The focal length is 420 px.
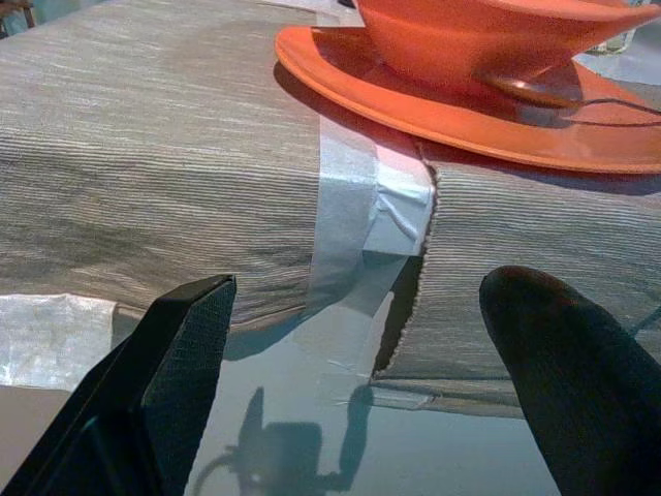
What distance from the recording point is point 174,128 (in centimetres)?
17.3

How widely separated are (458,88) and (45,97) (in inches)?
8.19

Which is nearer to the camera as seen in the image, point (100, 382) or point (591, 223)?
point (100, 382)

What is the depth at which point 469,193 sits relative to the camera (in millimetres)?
174

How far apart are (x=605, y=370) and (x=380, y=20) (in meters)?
0.209

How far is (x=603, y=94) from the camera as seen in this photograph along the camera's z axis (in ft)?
0.915

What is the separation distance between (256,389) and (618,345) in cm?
28.4

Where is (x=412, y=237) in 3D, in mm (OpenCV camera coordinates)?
(34, -5, 181)

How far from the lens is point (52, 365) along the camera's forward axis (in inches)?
8.42

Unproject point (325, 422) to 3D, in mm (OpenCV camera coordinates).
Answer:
(-7, 144, 350)

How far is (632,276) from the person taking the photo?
194 millimetres

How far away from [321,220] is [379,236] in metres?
0.026

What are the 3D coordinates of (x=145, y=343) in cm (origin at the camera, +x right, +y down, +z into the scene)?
(-3.3, 1.6, 7.2)

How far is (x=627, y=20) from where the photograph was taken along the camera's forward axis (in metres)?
0.187

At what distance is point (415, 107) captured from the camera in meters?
0.222

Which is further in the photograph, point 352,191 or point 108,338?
point 108,338

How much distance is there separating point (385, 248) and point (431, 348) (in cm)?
7.2

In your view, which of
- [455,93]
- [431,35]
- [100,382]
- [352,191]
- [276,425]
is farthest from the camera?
[276,425]

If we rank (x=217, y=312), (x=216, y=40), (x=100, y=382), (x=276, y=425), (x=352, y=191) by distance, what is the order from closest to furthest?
(x=100, y=382)
(x=217, y=312)
(x=352, y=191)
(x=216, y=40)
(x=276, y=425)

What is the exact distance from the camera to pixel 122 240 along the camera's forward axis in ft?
0.586

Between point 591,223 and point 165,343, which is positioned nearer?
point 165,343

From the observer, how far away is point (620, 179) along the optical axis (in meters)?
0.196

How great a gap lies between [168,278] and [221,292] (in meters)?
0.106
